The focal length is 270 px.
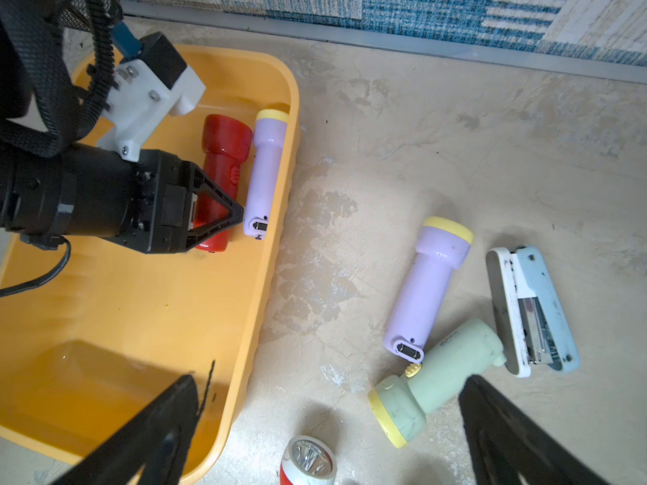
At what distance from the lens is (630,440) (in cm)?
22.9

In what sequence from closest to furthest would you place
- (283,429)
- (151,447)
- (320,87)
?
(151,447), (283,429), (320,87)

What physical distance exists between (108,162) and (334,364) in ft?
0.791

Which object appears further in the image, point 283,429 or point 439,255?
point 283,429

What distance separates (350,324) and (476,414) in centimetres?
19.5

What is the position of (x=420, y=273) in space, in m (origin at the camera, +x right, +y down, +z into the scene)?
(0.088, 0.026, 0.246)

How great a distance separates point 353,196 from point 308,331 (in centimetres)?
14.3

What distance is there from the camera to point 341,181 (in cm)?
30.5

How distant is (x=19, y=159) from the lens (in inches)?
5.56

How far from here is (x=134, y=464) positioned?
68 mm

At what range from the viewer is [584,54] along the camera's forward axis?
0.990 ft

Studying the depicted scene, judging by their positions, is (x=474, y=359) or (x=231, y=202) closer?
(x=474, y=359)

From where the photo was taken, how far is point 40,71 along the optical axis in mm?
126

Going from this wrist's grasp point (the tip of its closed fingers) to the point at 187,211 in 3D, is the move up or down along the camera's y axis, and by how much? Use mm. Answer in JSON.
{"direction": "up", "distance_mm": 72}

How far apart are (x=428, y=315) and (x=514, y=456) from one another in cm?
17.5

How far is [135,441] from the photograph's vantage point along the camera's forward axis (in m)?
0.069

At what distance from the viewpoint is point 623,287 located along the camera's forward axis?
9.72 inches

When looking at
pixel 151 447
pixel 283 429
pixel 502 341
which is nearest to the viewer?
pixel 151 447

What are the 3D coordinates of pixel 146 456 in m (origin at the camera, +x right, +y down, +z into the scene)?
(-0.046, 0.052, 0.072)

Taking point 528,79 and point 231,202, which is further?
point 528,79

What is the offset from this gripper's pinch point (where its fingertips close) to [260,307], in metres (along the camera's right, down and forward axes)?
(-0.057, 0.001, 0.138)

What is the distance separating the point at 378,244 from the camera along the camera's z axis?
28.7 centimetres

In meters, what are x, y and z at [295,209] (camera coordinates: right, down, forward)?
(-0.031, -0.035, 0.307)

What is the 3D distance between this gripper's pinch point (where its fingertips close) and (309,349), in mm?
193

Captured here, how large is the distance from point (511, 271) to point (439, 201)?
91 mm

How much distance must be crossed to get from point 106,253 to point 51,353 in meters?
0.110

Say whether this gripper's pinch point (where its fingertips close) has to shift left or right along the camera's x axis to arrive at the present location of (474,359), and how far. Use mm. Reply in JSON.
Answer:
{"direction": "right", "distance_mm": 124}
